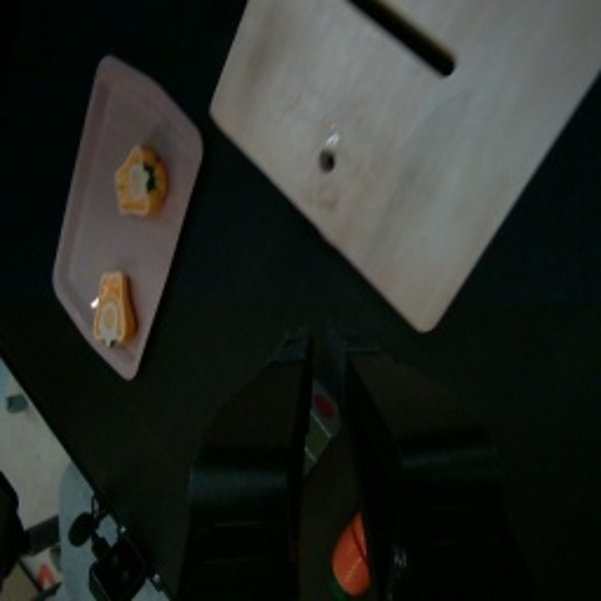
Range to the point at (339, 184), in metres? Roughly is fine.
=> 0.17 metres
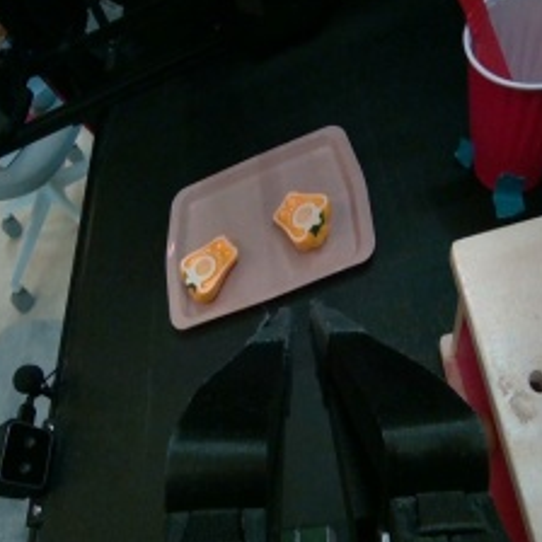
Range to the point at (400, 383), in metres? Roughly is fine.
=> 0.08 metres
